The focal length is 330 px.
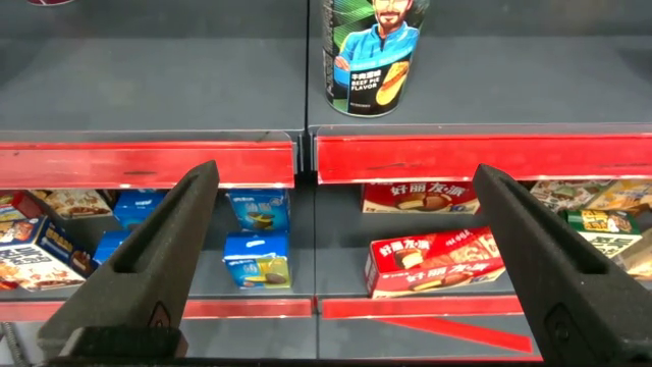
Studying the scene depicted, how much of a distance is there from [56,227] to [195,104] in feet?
1.386

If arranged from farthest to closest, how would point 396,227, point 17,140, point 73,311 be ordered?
point 396,227
point 17,140
point 73,311

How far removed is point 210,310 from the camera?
0.610 m

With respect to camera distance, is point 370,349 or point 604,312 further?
point 370,349

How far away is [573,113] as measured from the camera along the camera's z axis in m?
0.288

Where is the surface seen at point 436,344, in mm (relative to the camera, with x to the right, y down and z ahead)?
(305, 445, 909)

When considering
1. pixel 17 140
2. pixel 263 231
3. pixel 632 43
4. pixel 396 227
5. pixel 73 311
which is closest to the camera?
pixel 73 311

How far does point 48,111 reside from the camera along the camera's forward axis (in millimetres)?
284

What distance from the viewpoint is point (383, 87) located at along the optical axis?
26.8cm

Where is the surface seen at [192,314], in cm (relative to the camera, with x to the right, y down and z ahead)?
(-24.4, 24.3, 60.8)

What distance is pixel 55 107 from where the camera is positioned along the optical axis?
287 millimetres

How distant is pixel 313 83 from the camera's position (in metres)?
0.312

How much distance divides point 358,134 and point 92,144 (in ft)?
0.717

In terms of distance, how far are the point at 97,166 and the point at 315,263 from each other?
0.439m

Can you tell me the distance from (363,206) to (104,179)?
49.4 cm

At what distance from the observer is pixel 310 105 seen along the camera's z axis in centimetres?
29.3

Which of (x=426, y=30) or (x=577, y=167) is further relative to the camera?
(x=426, y=30)

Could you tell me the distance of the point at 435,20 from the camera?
0.387 metres

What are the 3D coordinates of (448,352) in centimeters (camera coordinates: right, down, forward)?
(33.3, 45.9, 89.4)

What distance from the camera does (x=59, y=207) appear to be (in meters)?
0.651

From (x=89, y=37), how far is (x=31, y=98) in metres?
0.100

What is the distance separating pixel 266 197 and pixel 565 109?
0.429 meters

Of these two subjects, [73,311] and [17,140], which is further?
[17,140]
